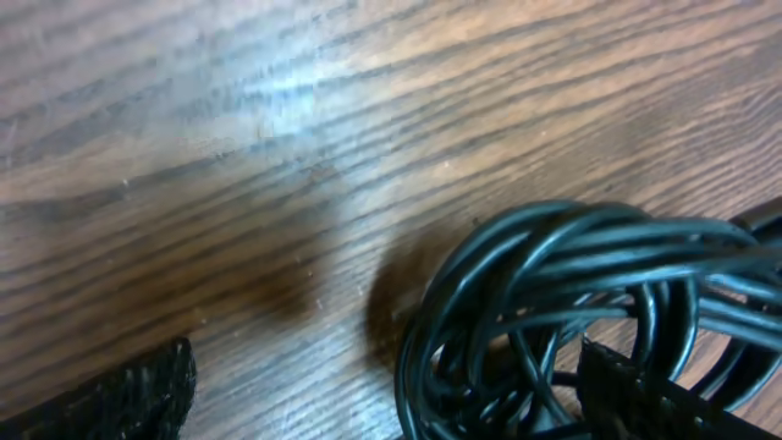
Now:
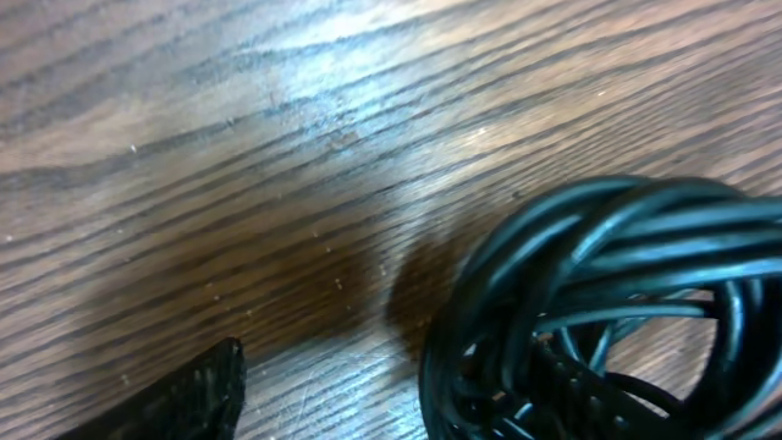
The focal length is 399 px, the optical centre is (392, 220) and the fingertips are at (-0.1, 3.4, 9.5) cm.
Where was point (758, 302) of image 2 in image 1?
[666, 302]
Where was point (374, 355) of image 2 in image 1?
[352, 368]
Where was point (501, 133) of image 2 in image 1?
[462, 166]
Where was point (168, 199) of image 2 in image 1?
[158, 229]
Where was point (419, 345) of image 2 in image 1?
[393, 356]
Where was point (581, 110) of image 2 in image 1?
[528, 147]
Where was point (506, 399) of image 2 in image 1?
[473, 395]
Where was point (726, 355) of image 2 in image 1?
[645, 346]
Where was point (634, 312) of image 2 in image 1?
[574, 314]
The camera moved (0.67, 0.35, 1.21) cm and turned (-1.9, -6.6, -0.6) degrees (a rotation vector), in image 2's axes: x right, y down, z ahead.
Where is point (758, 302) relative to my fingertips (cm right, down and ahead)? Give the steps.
Match in image 1: (666, 302)
Lens distortion: small
Corrected for the turn = (666, 302) rotated by (1.9, 6.6, 0.6) degrees = (737, 299)
Disparity in x = 737 - 758 = -21 px
Pixels from centre = 737 - 392 = 345 px
Depth = (focal length * move right - pixels from centre * move ahead) / disparity = (399 * 0.67 - 345 * 1.21) / (-21) = (267.33 - 417.45) / (-21) = -150.12 / (-21) = 7.1 cm
Right of the camera = (x - centre x) * depth / focal length = (758 - 392) * 7.1 / 399 = 6.5 cm
Down from the camera = (y - centre y) * depth / focal length = (302 - 220) * 7.1 / 399 = 1.5 cm
From the fingertips = (right, down, depth) - fingertips = (6.5, 1.5, 7.1) - (-0.1, 3.4, 9.5) = (6.6, -1.9, -2.4) cm
Between the fingers? no
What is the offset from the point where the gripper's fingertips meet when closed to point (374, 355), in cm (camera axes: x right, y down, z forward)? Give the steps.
Match in image 1: (352, 368)
Lens distortion: small
Corrected for the turn = (352, 368) rotated by (1.9, 6.6, 0.6) degrees = (397, 352)
Disparity in x = 397 - 374 = 23 px
Pixels from centre = 397 - 392 = 5 px
Depth = (focal length * move right - pixels from centre * move ahead) / disparity = (399 * 0.67 - 5 * 1.21) / 23 = (267.33 - 6.05) / 23 = 261.28 / 23 = 11.4 cm
Right of the camera = (x - centre x) * depth / focal length = (374 - 392) * 11.4 / 399 = -0.5 cm
Down from the camera = (y - centre y) * depth / focal length = (355 - 220) * 11.4 / 399 = 3.9 cm
From the fingertips = (right, down, depth) - fingertips = (-0.5, 3.9, 11.4) - (-0.1, 3.4, 9.5) = (-0.4, 0.5, 1.9) cm
Between the fingers? maybe
